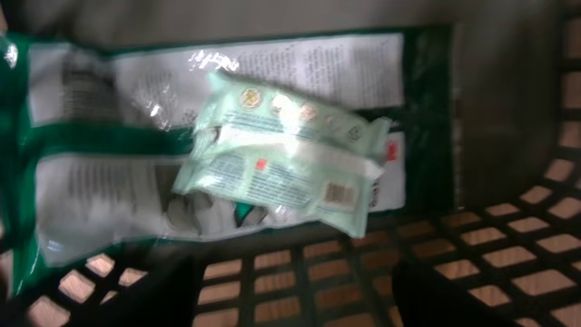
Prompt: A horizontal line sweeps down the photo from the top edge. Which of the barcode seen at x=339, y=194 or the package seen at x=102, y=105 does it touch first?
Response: the package

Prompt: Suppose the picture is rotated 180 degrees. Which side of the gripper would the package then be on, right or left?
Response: right

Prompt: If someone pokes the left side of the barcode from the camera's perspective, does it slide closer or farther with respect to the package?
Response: farther

